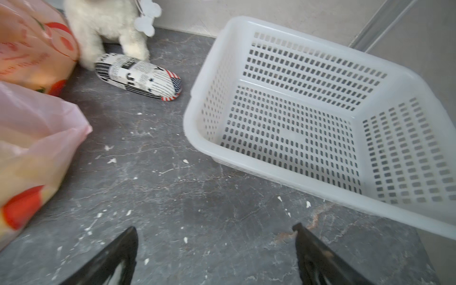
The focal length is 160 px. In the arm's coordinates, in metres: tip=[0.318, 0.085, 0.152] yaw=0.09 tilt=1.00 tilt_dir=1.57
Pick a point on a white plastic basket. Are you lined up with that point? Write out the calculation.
White plastic basket: at (320, 173)
Where the gripper would land, going straight down: (206, 239)
Error right in the picture ≈ 0.193 m
Error up in the picture ≈ 0.095 m
Picture right, in the arm's axes = (cos(yaw), sin(yaw)) = (cos(0.09), sin(0.09)) = (0.996, 0.090)
Picture up, in the arm's axes = (-sin(yaw), cos(yaw)) = (-0.090, 0.996)
Move = error right × picture right + error up × picture up = 0.193 × (0.996, 0.090) + 0.095 × (-0.090, 0.996) = (0.184, 0.112) m
New position = tip + move = (0.318, 0.085) + (0.184, 0.112) = (0.502, 0.197) m
Length of the move = √(0.184² + 0.112²) = 0.215 m
Lined up (within 0.02 m)? 0.215 ≥ 0.02, so no
